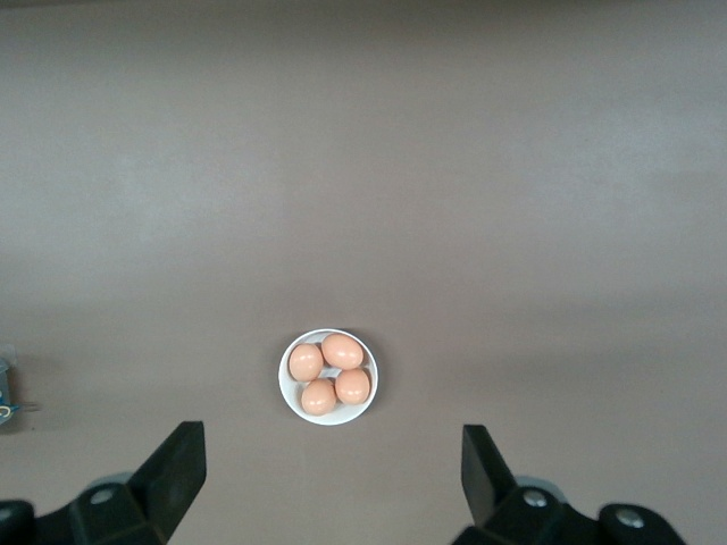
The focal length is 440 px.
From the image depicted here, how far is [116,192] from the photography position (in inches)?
21.79

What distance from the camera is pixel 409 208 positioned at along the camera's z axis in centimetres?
54.7

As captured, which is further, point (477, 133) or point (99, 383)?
point (99, 383)

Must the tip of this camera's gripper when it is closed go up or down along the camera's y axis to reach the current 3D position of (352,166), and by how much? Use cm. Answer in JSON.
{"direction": "up", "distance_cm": 19.3}

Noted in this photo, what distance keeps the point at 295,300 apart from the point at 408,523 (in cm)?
33.9

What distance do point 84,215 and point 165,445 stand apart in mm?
539

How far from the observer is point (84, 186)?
1.816 feet

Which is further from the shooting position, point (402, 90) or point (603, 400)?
point (603, 400)

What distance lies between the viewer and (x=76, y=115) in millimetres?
544

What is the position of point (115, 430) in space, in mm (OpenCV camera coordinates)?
(-338, 211, 587)

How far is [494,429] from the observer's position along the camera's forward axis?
0.574m

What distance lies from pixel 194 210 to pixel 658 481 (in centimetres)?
69.9

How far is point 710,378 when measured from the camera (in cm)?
56.0

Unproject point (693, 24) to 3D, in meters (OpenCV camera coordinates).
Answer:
(0.388, -0.296, 0.518)

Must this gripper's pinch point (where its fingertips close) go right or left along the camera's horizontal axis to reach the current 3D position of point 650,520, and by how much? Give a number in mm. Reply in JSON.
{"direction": "right", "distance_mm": 72}

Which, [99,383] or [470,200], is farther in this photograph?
[99,383]

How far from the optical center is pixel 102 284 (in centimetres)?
56.7

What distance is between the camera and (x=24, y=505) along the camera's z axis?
107 millimetres

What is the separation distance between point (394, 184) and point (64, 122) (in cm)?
42.1

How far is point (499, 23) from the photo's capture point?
52.2 cm

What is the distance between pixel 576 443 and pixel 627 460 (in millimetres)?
72

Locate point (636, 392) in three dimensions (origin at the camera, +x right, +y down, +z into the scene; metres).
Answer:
(0.350, 0.153, 0.564)

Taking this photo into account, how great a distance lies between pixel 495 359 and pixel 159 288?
443 mm

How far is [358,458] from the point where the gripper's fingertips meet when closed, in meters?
0.458

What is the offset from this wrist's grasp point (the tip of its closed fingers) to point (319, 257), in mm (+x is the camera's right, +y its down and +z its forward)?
(-48, -81, 393)
